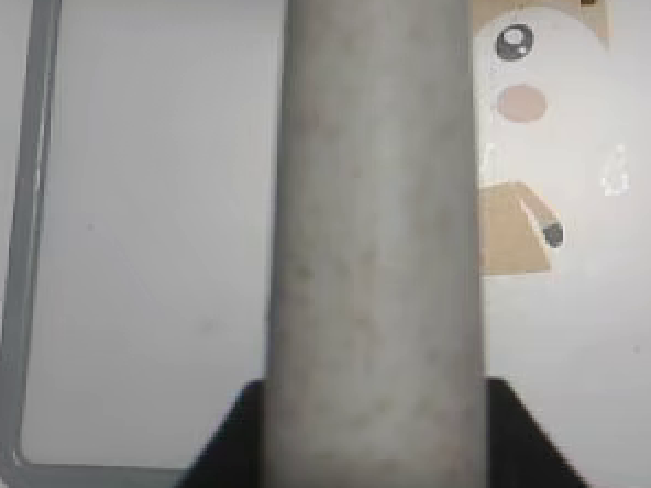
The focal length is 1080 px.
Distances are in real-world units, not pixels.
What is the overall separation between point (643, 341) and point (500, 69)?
0.08 metres

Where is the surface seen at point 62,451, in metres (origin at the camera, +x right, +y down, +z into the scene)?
(-0.069, 0.055, 0.291)

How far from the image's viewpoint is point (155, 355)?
0.960 feet

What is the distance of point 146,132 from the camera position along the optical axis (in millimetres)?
301

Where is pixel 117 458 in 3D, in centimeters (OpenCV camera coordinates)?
(-5.5, 5.7, 29.0)

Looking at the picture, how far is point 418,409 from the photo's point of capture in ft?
0.27

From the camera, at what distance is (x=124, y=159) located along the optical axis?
0.30 m

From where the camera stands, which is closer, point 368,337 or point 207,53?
point 368,337

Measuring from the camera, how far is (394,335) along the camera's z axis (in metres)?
0.08

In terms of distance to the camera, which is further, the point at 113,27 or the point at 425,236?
the point at 113,27

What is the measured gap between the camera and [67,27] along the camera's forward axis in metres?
0.31

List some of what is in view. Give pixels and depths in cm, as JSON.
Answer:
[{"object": "handle", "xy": [366, 154], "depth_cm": 8.4}]

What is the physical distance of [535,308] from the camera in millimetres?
284

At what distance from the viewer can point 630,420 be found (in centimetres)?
27.9

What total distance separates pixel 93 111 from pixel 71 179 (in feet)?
0.07

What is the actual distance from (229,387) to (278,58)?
0.09 m

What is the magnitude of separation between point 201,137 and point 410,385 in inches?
8.84
